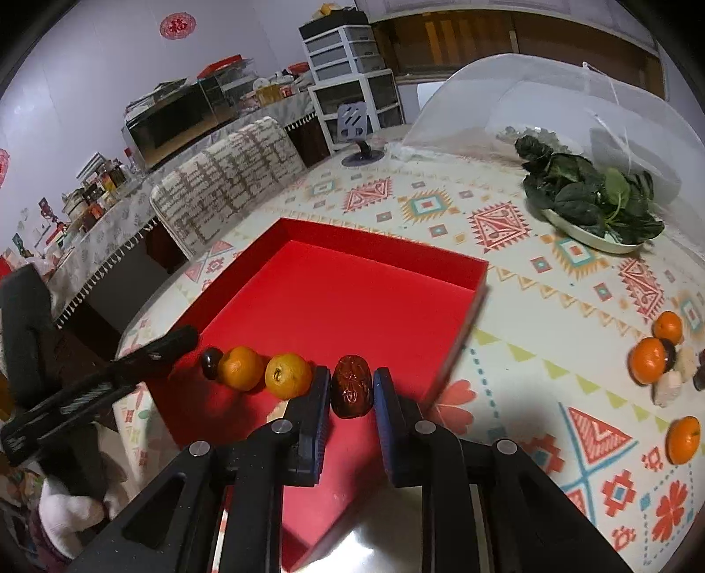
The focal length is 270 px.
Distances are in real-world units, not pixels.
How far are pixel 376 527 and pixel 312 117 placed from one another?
66.74 inches

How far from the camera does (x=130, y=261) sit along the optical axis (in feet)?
3.746

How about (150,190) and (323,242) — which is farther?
(150,190)

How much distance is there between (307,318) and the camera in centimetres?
23.3

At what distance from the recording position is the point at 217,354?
0.685ft

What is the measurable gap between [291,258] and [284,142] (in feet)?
1.705

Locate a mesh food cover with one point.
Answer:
[529, 102]

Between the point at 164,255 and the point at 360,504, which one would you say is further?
the point at 164,255

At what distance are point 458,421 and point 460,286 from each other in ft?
0.358

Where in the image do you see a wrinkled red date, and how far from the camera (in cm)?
(351, 391), 11.2 cm

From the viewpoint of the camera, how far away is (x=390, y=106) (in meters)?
1.149

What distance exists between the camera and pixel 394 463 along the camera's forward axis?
0.217ft

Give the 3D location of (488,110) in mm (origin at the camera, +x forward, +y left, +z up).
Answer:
(321, -235, 325)

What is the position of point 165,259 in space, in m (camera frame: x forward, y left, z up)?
(1.287, 1.057, 0.259)

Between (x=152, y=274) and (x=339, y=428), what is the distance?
1.609 meters

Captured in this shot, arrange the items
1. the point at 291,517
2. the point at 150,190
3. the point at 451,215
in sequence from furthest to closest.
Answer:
1. the point at 150,190
2. the point at 451,215
3. the point at 291,517

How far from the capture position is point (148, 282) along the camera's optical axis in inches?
50.02

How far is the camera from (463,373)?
6.58 inches

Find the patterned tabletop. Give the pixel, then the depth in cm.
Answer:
[551, 309], 17.3 cm

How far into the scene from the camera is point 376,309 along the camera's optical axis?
0.219 m
